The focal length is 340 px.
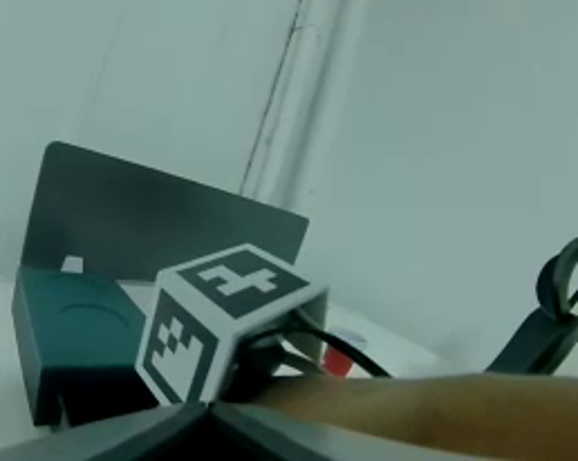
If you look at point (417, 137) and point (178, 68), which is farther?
point (417, 137)

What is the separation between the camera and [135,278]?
65.9 centimetres

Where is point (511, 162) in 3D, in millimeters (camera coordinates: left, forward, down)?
(-663, 951, -199)

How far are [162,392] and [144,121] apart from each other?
0.676 m

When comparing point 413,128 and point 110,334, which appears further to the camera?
point 413,128

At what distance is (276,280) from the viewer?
0.174m

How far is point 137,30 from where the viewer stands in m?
0.609

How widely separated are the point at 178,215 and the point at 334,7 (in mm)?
978

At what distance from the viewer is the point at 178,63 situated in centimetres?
71.3

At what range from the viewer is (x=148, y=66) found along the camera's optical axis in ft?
2.152

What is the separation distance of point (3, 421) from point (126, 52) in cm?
68.8

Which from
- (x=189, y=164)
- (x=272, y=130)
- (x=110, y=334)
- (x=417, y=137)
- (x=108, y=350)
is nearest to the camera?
(x=108, y=350)

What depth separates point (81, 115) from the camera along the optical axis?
0.569 metres

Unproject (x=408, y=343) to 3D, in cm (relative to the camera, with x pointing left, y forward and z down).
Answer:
(-37.8, 102.6, 34.3)

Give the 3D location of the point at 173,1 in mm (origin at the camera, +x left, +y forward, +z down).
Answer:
(237, 654, -527)

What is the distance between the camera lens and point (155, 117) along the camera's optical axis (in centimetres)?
70.8

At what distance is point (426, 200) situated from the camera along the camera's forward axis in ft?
3.457

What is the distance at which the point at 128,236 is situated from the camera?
0.618m

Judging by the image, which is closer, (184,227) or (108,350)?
(108,350)

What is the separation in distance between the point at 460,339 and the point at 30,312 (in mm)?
1079

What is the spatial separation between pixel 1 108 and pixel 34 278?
33.9 cm

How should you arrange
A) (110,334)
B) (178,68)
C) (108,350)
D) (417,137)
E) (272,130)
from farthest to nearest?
(417,137)
(272,130)
(178,68)
(110,334)
(108,350)

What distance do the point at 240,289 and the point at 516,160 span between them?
1074 mm
